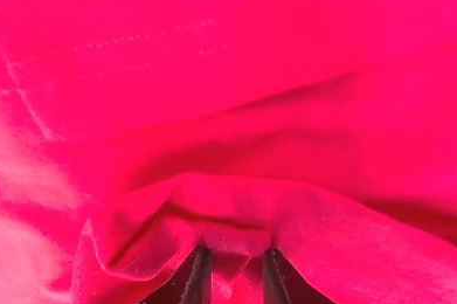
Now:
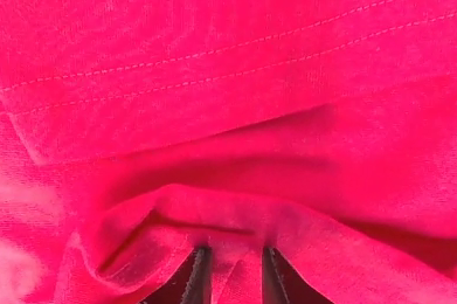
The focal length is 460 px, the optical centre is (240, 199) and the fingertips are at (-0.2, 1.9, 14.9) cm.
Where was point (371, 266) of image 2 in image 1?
[401, 252]
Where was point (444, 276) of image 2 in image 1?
out of view
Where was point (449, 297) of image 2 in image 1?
out of view
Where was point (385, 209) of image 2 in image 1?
[418, 190]
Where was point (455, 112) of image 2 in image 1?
out of view
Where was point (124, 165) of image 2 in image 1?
[140, 143]
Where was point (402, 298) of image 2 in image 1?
[436, 285]
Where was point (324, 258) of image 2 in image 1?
[351, 245]
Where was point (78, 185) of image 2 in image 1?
[94, 164]
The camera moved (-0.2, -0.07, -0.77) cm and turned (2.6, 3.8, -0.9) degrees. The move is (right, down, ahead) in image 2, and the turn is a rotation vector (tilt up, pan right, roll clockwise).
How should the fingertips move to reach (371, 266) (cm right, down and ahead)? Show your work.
Match in image 1: (401, 252)
Lens distortion: small
With the camera's turn undone = (401, 252) rotated by (-2.6, -3.8, 0.9) degrees = (367, 274)
Disparity in y = 274 - 266 = 8 px, too small to triangulate
Depth ≈ 15.1 cm
Right of the camera = (x - centre x) · depth / focal length = (371 - 240) · 15.1 / 460 = 4.3 cm
Down from the camera = (y - centre y) · depth / focal length = (266 - 199) · 15.1 / 460 = 2.2 cm
Offset = (right, down, depth) - fingertips = (4.3, 2.2, 15.1) - (-0.2, 1.9, 14.9) = (4.5, 0.3, 0.2) cm
If I closed now, would that point be between the fingertips? maybe
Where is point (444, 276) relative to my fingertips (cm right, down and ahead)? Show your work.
Match in image 1: out of view, so can't triangulate
Depth ≈ 15.2 cm
Right of the camera = (x - centre x) · depth / focal length = (444 - 240) · 15.2 / 460 = 6.7 cm
Down from the camera = (y - centre y) · depth / focal length = (276 - 199) · 15.2 / 460 = 2.5 cm
Offset = (right, down, depth) - fingertips = (6.7, 2.5, 15.2) - (-0.2, 1.9, 14.9) = (6.9, 0.6, 0.3) cm
If I closed now, would that point be between the fingertips? no
